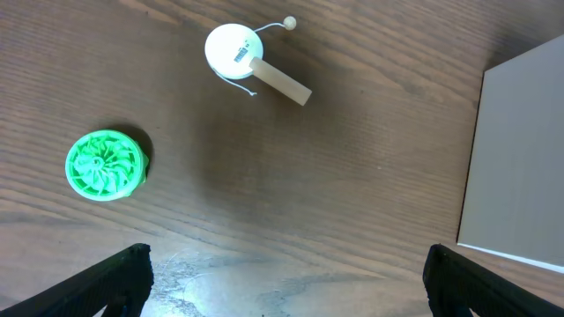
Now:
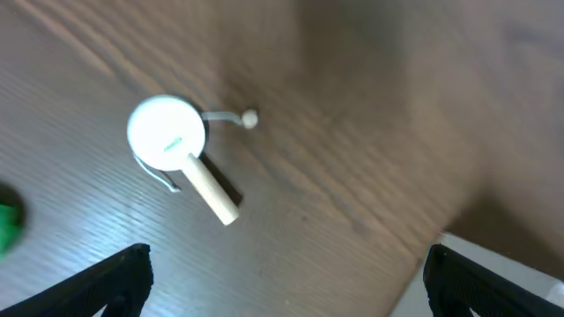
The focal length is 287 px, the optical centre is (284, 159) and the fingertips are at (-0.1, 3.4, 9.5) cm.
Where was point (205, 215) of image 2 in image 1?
[283, 110]
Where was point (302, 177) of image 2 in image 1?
[347, 58]
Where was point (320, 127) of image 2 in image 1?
[345, 17]
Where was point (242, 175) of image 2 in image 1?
[300, 70]
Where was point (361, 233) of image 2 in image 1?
[415, 92]
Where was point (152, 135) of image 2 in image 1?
[223, 52]
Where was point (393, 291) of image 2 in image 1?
[465, 136]
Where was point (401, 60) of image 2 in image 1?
out of view
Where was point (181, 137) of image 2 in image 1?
[244, 48]
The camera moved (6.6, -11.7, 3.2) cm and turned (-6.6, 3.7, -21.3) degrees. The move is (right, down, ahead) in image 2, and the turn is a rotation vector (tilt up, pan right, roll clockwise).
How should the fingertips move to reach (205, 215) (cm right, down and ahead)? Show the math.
In image 1: (283, 110)
Lens distortion: small
With the camera's turn undone = (283, 110) rotated by (6.6, -3.7, 21.3) degrees = (289, 76)
Shift in y = 76 - 215 = -139 px
Pixels from centre = 76 - 159 = -83 px
Depth = (focal length * move down - pixels from centre * move ahead) / shift = (287 * (-11.7) - (-83) * 3.2) / (-139) = (-3357.9 - (-265.6)) / (-139) = -3092.3 / (-139) = 22.2 cm
Right of the camera = (x - centre x) * depth / focal length = (205 - 284) * 22.2 / 287 = -6.1 cm
Down from the camera = (y - centre y) * depth / focal length = (215 - 159) * 22.2 / 287 = 4.3 cm
From the fingertips = (right, down, depth) - fingertips = (-6.1, 4.3, 22.2) - (-0.1, 3.4, 9.5) = (-6.0, 0.9, 12.7) cm
Would closing now pinch that exact spot? no
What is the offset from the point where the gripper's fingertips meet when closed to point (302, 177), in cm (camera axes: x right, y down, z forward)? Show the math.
In image 1: (347, 58)
Lens distortion: small
With the camera's turn undone = (347, 58) rotated by (6.6, -3.7, 21.3) degrees = (370, 50)
Shift in y = 50 - 177 = -127 px
Pixels from centre = 50 - 159 = -109 px
Depth = (focal length * move down - pixels from centre * move ahead) / shift = (287 * (-11.7) - (-109) * 3.2) / (-127) = (-3357.9 - (-348.8)) / (-127) = -3009.1 / (-127) = 23.7 cm
Right of the camera = (x - centre x) * depth / focal length = (302 - 284) * 23.7 / 287 = 1.5 cm
Down from the camera = (y - centre y) * depth / focal length = (177 - 159) * 23.7 / 287 = 1.5 cm
From the fingertips = (right, down, depth) - fingertips = (1.5, 1.5, 23.7) - (-0.1, 3.4, 9.5) = (1.6, -1.9, 14.2) cm
Would closing now pinch that exact spot? no
